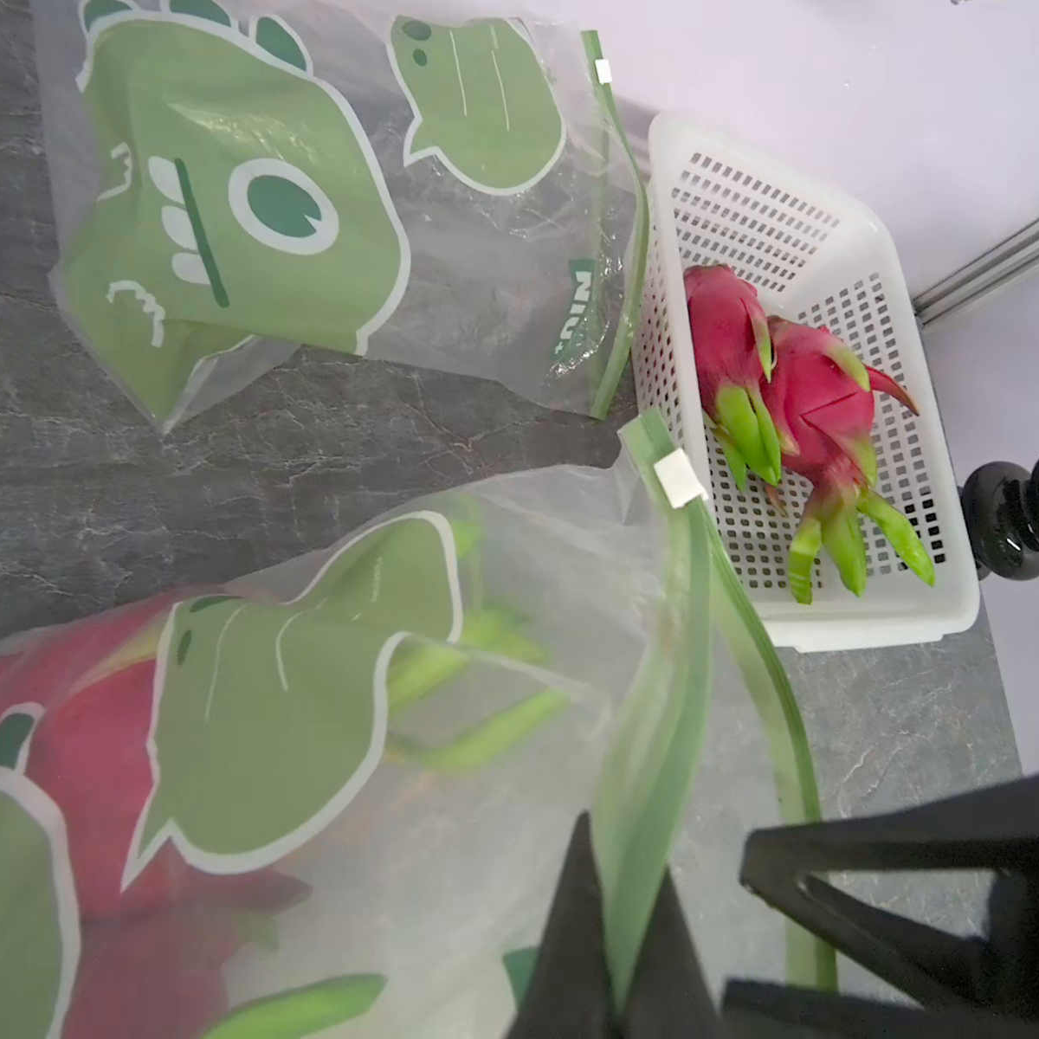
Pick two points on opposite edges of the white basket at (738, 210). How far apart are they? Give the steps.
Physical size ~ 35.6 cm
Opposite edges: (723, 136), (847, 648)
Size in the image = sqrt((847 - 723)**2 + (648 - 136)**2) = 527 px
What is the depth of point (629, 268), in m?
0.390
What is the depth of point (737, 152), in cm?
44.4
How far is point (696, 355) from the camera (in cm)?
39.5
